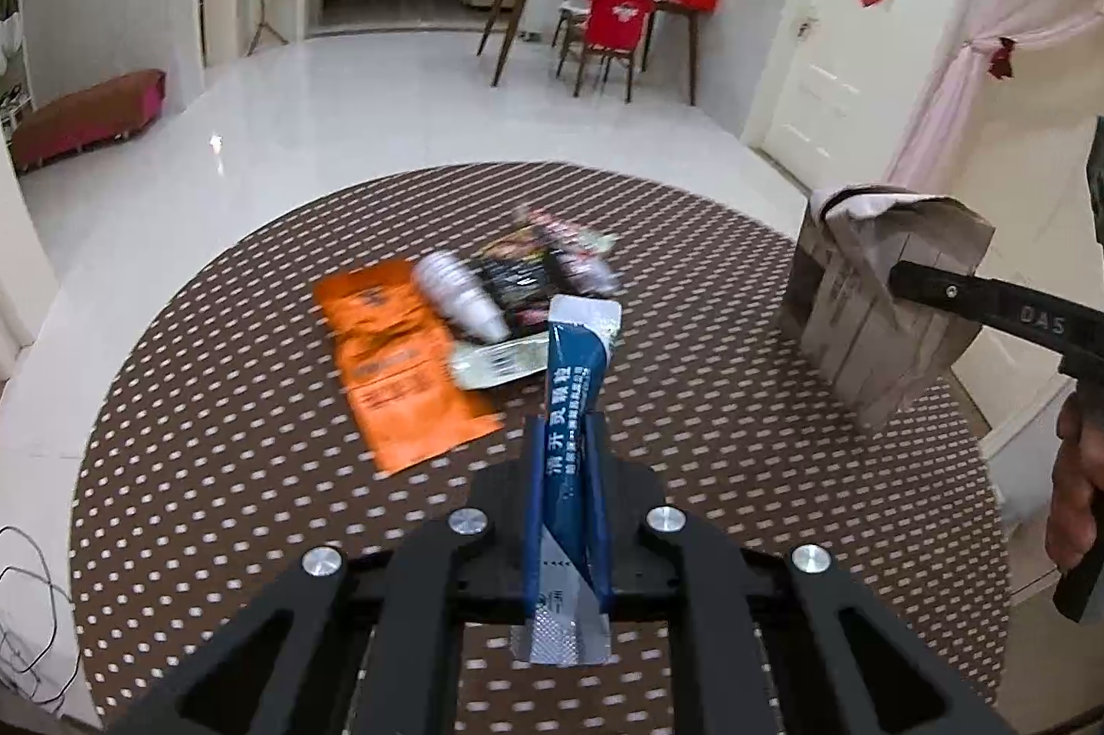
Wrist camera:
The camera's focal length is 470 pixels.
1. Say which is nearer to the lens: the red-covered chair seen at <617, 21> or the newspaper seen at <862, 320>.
That would be the newspaper.
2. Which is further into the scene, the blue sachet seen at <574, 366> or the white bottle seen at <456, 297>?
The white bottle, I'd say.
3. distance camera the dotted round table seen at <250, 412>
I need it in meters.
Looks like 0.191 m.
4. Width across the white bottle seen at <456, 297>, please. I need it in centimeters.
2.8 cm or so.
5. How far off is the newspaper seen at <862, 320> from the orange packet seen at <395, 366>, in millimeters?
About 255 mm.
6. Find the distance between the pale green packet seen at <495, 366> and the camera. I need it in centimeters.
About 22.9 cm.
